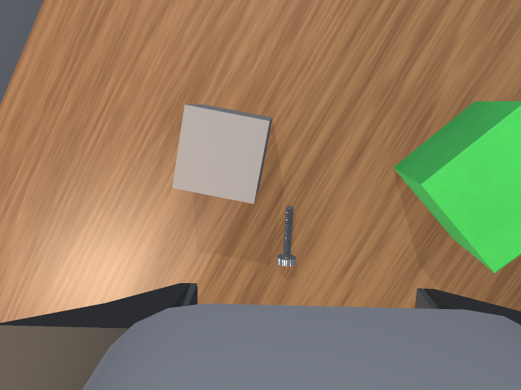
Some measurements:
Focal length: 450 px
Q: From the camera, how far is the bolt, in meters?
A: approx. 0.271 meters
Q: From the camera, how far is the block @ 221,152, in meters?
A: approx. 0.223 meters
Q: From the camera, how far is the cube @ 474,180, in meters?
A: approx. 0.208 meters
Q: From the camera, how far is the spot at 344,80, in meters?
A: approx. 0.258 meters
